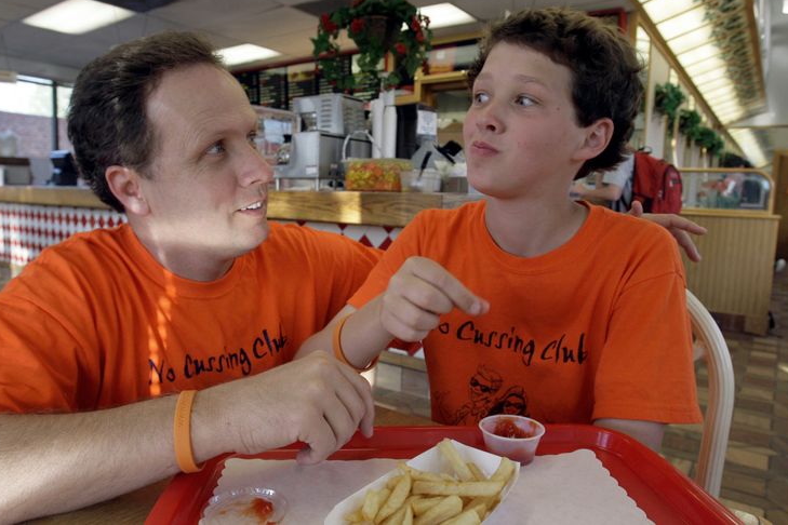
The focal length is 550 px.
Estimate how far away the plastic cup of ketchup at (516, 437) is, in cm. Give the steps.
Edge pixels: (478, 423), (538, 447)
Real size: about 9.8 cm
Size in pixels = sqrt((538 - 478)^2 + (447 - 423)^2) = 65 px
Distance = focal length * real size / size in pixels = 550 * 9.8 / 65 = 82.9 cm
